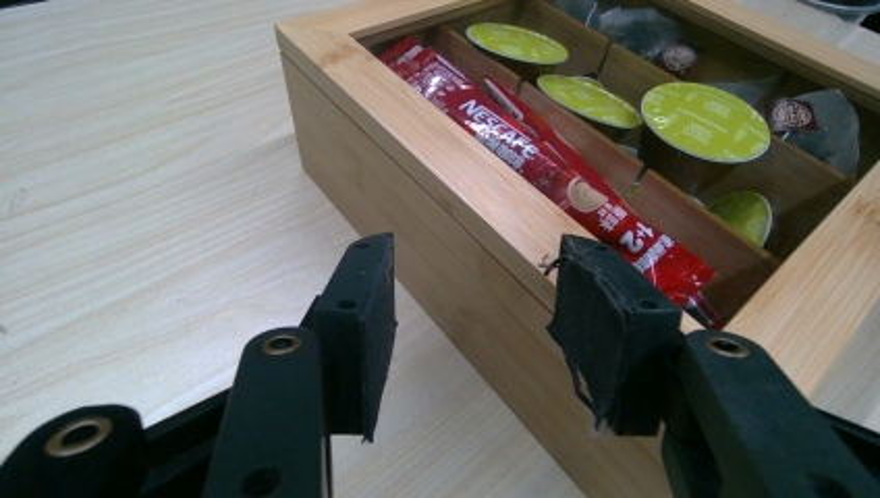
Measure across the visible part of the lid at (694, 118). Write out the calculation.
Real size ≈ 5.4 cm
Opposite edges: (642, 101), (768, 143)
Size in pixels = √((768 − 642)² + (143 − 101)²) = 133 px
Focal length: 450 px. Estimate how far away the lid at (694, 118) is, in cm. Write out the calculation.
Depth = focal length × real size / size in pixels = 450 × 5.4 / 133 = 18.3 cm
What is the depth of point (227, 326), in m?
0.201
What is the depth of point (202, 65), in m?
0.319
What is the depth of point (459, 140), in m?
0.160
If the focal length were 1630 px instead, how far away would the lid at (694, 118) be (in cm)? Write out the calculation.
Depth = focal length × real size / size in pixels = 1630 × 5.4 / 133 = 66.2 cm
